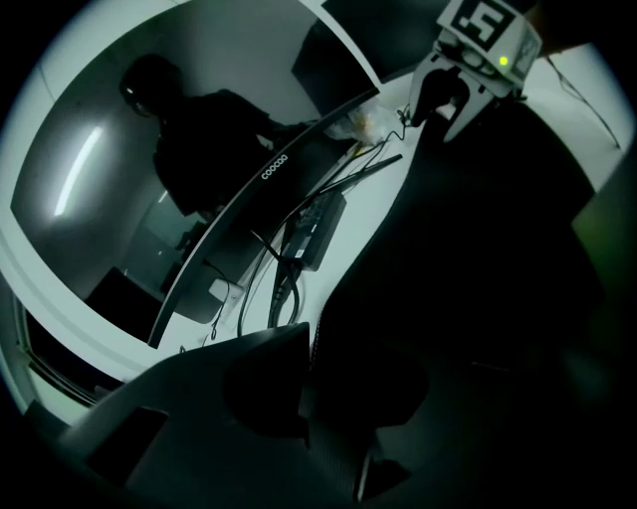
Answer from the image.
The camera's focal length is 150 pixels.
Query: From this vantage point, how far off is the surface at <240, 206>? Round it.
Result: 16 centimeters
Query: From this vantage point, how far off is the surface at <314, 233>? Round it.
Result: 18 centimeters
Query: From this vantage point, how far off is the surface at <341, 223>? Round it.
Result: 21 centimeters
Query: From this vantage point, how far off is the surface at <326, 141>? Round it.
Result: 29 centimeters
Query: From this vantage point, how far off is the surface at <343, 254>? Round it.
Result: 17 centimeters
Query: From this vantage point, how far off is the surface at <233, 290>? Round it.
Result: 27 centimeters
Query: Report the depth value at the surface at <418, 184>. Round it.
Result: 16 centimeters
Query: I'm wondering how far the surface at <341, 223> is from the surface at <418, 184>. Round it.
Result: 11 centimeters
